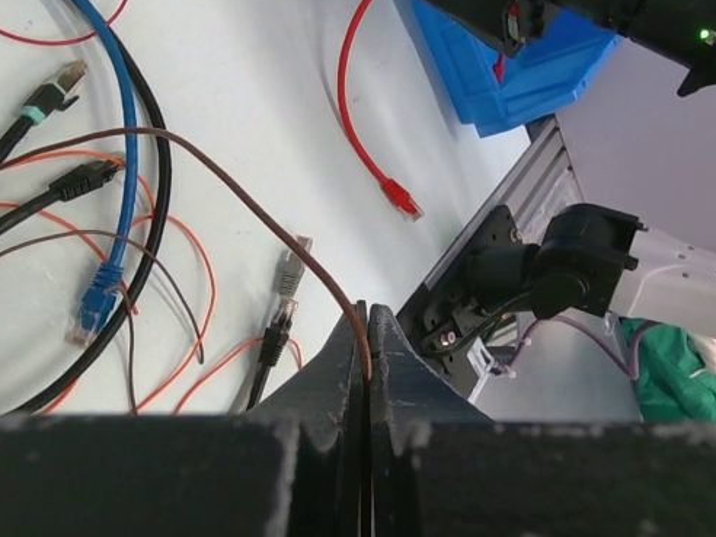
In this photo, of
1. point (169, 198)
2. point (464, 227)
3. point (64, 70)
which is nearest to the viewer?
point (64, 70)

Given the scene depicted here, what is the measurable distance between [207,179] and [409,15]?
0.287 m

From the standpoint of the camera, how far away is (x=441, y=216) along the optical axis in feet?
1.748

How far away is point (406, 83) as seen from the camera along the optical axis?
510 millimetres

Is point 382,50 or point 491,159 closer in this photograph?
point 382,50

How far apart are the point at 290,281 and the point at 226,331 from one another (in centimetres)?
5.4

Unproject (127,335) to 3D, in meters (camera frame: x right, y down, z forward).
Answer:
(-0.122, 0.035, 0.306)

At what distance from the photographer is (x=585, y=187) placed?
779 millimetres

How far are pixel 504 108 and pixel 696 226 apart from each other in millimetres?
376

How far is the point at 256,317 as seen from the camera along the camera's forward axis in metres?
0.369

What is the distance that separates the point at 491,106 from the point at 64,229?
386 mm

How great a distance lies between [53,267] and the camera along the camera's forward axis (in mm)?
281

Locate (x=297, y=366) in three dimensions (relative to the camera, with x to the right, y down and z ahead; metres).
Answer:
(-0.041, 0.066, 0.390)

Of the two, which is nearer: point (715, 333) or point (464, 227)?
point (715, 333)

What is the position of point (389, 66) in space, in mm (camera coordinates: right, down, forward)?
(28, -178, 494)

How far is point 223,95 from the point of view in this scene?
36.4 cm

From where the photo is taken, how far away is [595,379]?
0.759 metres

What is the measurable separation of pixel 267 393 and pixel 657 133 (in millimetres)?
587

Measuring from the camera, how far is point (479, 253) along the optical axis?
53.2 centimetres

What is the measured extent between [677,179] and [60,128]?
69.7cm

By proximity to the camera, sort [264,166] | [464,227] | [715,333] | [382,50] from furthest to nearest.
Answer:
[464,227]
[382,50]
[715,333]
[264,166]

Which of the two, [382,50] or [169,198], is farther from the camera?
[382,50]

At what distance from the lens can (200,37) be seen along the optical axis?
35.4cm
